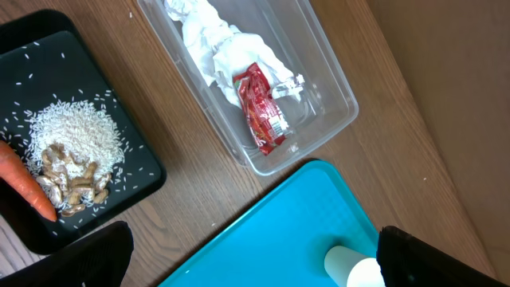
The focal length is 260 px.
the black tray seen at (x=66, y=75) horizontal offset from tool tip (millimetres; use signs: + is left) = 264
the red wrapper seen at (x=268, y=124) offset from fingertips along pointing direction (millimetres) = 299
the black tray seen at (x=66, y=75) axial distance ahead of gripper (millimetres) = 292
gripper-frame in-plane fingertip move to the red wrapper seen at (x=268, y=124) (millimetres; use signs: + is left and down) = -18, 76
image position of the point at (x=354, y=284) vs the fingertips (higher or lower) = lower
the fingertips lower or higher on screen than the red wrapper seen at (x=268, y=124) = lower
